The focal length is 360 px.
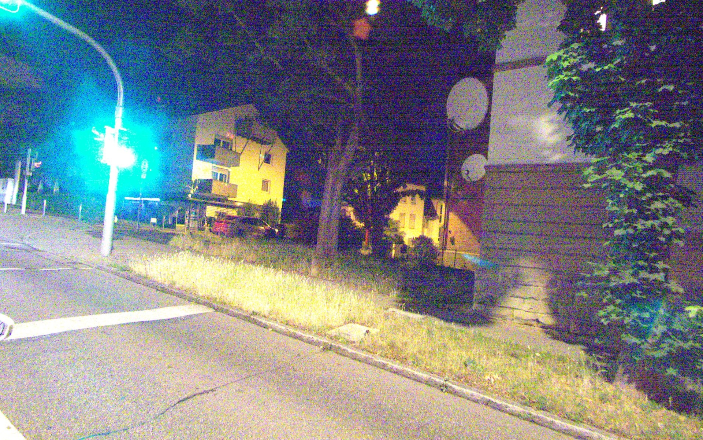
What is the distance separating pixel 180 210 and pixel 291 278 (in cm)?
2672

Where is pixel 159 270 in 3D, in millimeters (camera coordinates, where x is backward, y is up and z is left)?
(-7290, -785, 3900)

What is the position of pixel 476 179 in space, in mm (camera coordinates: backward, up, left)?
(-8087, 1084, -2773)

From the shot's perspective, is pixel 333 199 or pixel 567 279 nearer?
pixel 567 279

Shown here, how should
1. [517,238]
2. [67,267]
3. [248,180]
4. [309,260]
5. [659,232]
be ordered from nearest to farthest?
[659,232] < [517,238] < [67,267] < [309,260] < [248,180]

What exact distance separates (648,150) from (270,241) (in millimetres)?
14798

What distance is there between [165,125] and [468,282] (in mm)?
29626

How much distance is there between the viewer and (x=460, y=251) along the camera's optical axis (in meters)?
21.1

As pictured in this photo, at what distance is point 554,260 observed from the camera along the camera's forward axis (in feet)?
21.7

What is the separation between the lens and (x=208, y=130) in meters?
30.2

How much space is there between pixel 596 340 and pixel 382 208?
16199mm

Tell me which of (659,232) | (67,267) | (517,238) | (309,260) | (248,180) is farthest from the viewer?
(248,180)

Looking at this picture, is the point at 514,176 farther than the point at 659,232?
Yes

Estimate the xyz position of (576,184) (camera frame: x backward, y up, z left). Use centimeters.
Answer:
(-652, 78, -403)

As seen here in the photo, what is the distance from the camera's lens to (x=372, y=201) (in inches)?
920

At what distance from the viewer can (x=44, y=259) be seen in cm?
826

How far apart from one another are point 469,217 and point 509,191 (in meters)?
14.0

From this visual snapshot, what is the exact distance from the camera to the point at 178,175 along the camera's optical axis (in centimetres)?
3009

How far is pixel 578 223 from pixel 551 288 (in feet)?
3.99

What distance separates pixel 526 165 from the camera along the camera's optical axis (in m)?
6.93

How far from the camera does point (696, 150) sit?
141 inches

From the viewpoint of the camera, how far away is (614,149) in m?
3.96
